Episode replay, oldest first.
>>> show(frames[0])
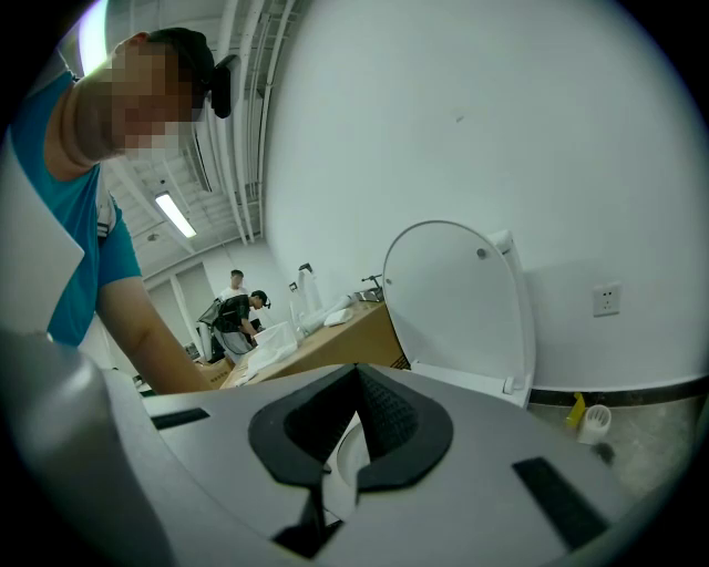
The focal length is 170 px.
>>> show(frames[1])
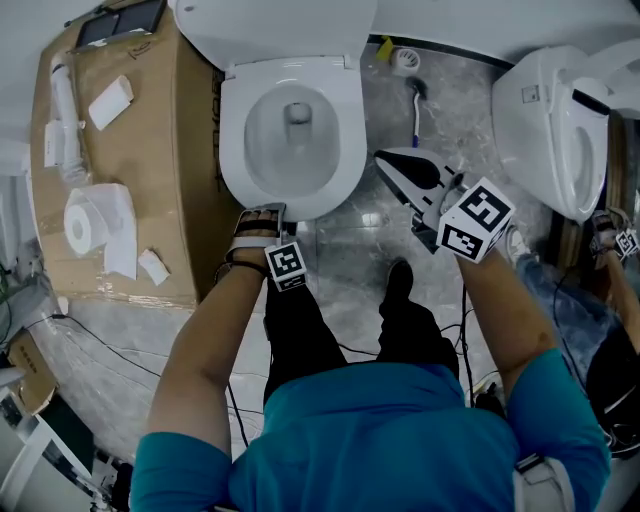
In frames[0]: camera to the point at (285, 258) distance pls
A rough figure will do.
252 cm
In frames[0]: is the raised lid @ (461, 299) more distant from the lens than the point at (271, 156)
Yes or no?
no
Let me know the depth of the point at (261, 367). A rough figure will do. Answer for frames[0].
45 cm
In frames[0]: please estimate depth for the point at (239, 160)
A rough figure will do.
139 cm
